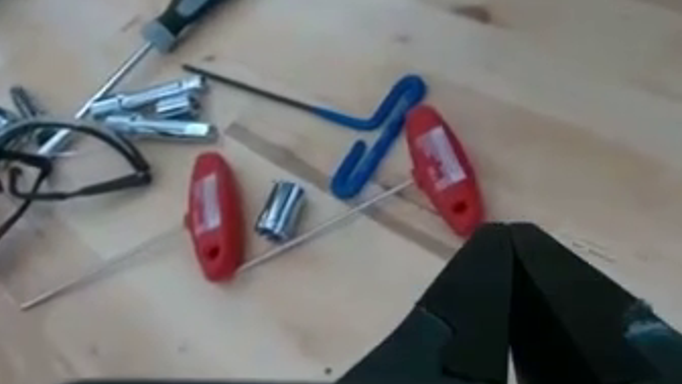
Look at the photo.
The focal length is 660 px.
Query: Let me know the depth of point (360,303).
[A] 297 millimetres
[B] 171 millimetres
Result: [A]
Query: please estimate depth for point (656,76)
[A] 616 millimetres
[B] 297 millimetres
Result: [B]
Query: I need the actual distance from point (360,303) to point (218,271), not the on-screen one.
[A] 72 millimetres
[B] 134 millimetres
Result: [A]
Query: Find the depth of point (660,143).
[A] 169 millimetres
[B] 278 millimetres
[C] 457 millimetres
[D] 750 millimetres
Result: [B]
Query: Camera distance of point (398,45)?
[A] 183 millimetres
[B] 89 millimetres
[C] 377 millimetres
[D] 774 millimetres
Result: [C]
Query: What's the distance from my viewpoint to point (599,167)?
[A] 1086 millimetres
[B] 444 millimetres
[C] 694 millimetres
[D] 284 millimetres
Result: [D]
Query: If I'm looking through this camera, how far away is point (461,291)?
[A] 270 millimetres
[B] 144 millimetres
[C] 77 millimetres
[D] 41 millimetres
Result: [C]
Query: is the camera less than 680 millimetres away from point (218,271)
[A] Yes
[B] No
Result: [A]
